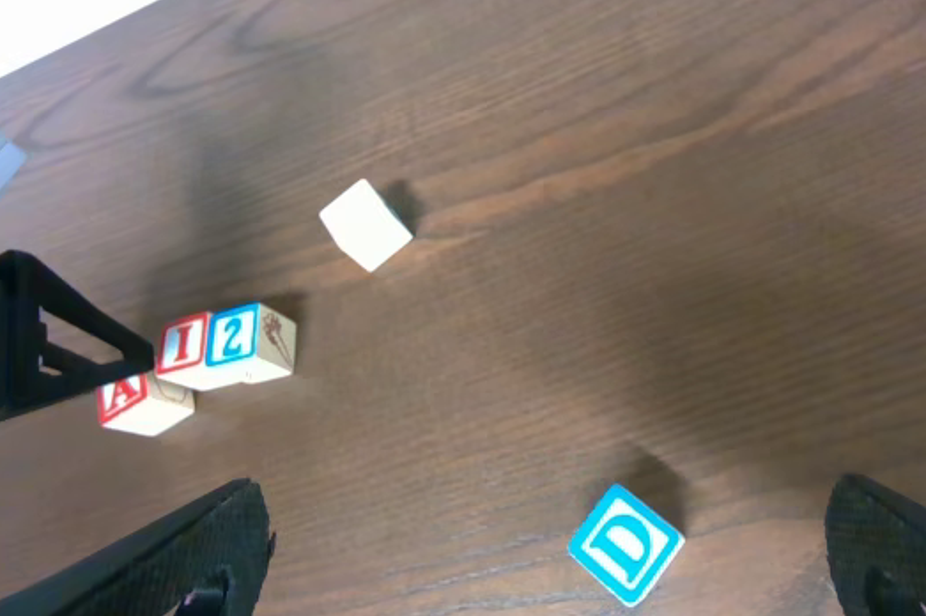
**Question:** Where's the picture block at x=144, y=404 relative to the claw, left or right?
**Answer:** left

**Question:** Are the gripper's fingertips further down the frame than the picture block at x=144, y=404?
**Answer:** yes

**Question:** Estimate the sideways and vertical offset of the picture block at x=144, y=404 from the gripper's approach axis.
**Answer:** 0.199 m to the left and 0.090 m down

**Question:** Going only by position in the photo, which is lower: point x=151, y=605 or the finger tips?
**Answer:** point x=151, y=605

